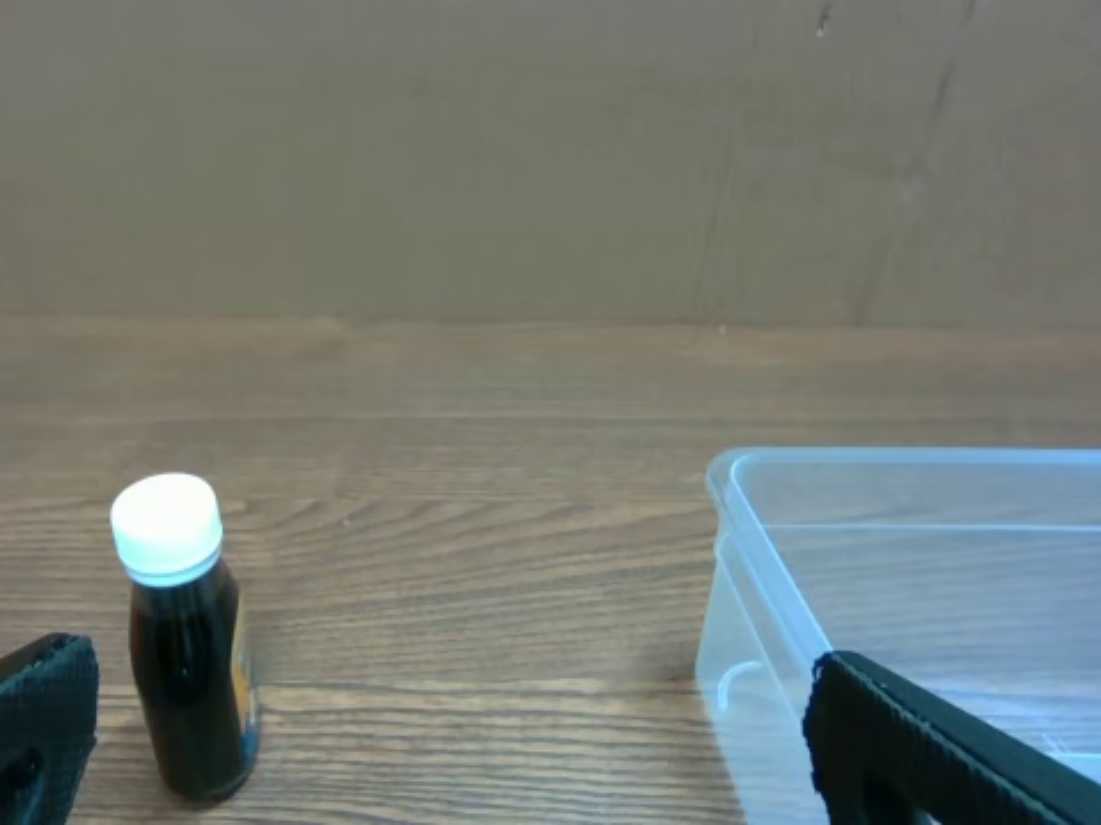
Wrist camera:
Query: Tell me how wide the white ribbed cap at pixel column 164, row 512 is.
(1) 15 mm
(2) 28 mm
(3) 8 mm
(4) 4 mm
Result: (2) 28 mm
